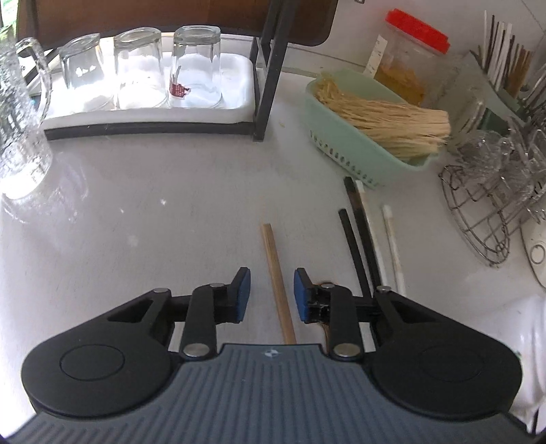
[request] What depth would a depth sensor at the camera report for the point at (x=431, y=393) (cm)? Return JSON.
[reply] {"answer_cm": 3.9}
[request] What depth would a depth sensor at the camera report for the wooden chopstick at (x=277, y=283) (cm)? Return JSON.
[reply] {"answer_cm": 17.8}
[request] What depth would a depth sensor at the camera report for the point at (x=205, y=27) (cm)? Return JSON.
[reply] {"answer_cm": 20.3}
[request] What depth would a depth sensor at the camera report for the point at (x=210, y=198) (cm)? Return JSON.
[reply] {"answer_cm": 20.5}
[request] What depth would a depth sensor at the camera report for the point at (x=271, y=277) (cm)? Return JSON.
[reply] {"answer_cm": 18.1}
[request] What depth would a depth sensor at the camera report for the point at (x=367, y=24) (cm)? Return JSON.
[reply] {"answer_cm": 27.2}
